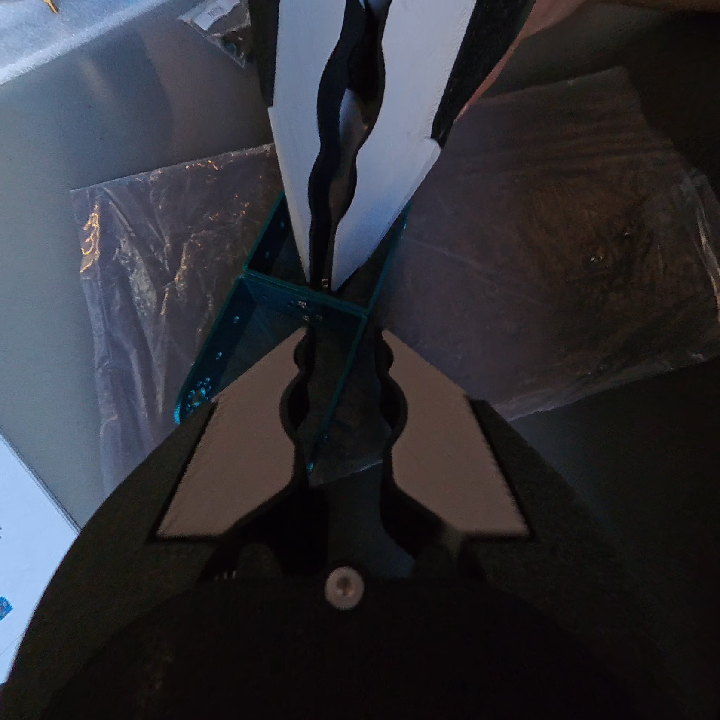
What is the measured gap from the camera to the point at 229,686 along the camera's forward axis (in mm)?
41

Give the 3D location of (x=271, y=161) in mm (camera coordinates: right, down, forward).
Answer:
(-48, -106, 185)

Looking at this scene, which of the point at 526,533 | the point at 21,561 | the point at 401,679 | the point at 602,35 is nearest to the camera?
the point at 401,679

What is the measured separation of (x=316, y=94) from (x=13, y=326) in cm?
16.6

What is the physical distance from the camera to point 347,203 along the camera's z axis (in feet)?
0.42

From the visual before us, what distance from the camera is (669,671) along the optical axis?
13.2cm

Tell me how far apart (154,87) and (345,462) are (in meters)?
0.23

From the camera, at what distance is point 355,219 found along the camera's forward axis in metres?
0.13

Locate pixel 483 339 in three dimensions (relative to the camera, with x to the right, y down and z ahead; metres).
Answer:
(0.058, -0.010, 0.164)

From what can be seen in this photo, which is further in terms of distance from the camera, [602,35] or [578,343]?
[602,35]

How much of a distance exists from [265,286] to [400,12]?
0.10 meters

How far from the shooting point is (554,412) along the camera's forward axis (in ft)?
0.52

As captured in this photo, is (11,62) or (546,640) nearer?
(546,640)

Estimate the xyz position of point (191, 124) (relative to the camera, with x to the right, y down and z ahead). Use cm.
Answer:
(-9.3, -12.9, 18.9)

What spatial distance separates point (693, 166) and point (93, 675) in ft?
0.99

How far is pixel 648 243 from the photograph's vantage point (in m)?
0.18

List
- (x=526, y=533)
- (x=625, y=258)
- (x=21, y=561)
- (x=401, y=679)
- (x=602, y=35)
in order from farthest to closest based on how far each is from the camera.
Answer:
1. (x=602, y=35)
2. (x=625, y=258)
3. (x=21, y=561)
4. (x=526, y=533)
5. (x=401, y=679)

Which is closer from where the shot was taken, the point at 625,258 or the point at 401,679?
the point at 401,679

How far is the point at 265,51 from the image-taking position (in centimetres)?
11.8

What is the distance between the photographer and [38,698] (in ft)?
0.14

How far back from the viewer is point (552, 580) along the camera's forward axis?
57mm

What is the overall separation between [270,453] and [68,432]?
0.12m

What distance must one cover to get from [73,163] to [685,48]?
36.2 cm
